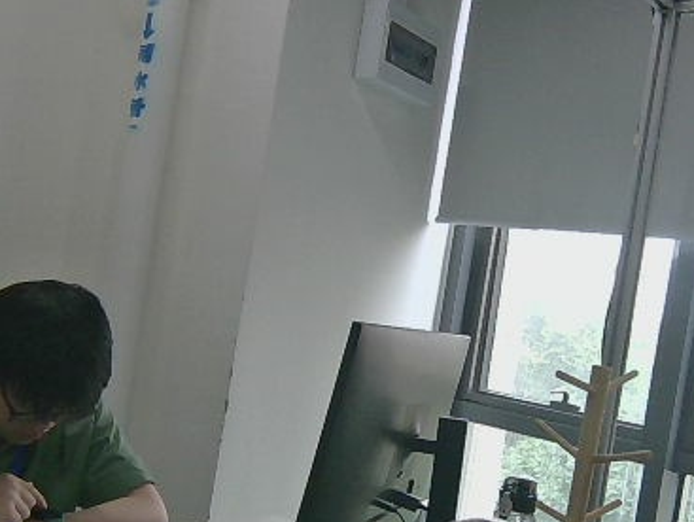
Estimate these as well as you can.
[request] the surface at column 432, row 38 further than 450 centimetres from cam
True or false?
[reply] false
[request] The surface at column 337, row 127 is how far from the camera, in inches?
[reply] 109 inches
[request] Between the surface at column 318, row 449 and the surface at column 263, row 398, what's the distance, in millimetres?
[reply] 1608 millimetres
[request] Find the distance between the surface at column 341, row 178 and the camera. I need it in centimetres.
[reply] 281 centimetres
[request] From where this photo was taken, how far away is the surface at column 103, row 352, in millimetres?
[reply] 1395 millimetres
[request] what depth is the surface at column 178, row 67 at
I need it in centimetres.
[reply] 278 centimetres
